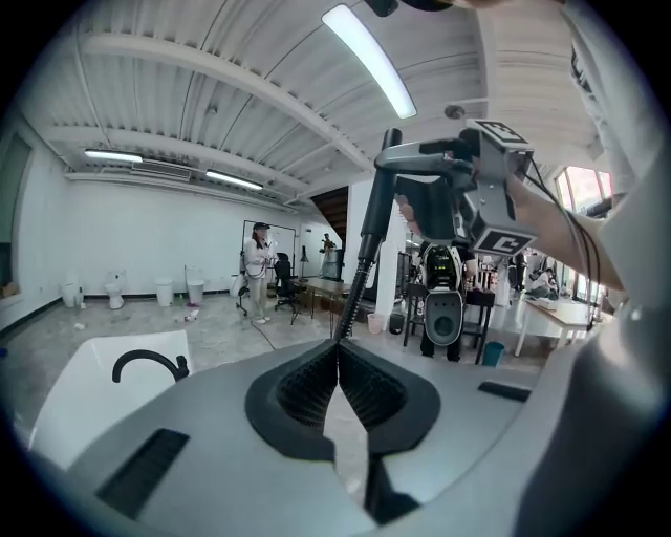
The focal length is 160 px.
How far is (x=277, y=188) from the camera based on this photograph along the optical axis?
3.472 meters

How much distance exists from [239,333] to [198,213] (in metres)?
2.999

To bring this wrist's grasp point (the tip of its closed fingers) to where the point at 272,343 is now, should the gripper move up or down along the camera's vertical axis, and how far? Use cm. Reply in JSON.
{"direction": "down", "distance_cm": 92.3}

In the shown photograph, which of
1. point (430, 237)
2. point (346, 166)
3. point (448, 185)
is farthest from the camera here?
point (346, 166)

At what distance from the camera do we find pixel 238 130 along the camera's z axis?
5.327ft

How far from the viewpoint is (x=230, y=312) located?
245.2 cm

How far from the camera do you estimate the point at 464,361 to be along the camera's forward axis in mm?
1314

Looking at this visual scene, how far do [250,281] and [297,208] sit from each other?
3025mm

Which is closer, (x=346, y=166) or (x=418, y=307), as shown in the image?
(x=418, y=307)

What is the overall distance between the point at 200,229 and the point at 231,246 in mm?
856

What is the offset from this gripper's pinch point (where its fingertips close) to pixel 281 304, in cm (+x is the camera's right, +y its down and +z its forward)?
(-109.6, 80.5, 295.8)

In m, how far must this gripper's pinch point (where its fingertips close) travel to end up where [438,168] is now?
0.178

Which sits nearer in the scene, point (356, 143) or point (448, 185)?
point (448, 185)

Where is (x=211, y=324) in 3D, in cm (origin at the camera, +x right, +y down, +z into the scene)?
(-179.2, 90.2, 187.0)

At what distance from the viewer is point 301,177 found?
3.177m

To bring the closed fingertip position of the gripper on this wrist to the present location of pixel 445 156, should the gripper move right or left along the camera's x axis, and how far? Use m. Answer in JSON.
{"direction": "right", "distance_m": 0.098}

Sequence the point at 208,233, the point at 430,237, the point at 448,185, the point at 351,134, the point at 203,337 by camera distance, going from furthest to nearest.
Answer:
the point at 208,233
the point at 351,134
the point at 203,337
the point at 430,237
the point at 448,185

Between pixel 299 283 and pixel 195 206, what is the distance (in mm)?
3205

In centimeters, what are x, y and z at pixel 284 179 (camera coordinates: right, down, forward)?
(-105.0, -171.6, 300.4)

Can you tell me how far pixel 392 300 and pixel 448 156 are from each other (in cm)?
247.0

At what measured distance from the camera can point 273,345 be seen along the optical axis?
1.671 m

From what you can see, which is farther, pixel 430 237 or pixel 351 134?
pixel 351 134

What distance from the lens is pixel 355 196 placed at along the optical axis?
2.922 m

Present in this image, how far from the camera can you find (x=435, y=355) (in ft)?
4.948

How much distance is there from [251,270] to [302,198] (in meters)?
2.440

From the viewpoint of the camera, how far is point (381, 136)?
1809mm

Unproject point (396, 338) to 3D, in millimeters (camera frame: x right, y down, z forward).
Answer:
(863, 1066, 2023)
